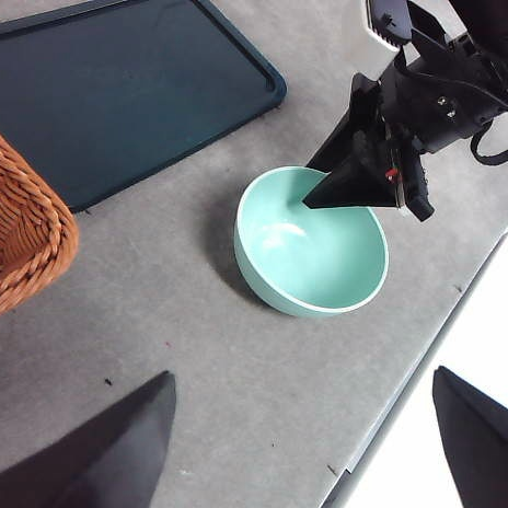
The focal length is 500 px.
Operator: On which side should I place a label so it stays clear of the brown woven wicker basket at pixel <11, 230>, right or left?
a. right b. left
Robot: a
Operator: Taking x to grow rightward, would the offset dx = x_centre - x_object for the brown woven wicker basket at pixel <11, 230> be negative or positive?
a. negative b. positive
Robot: b
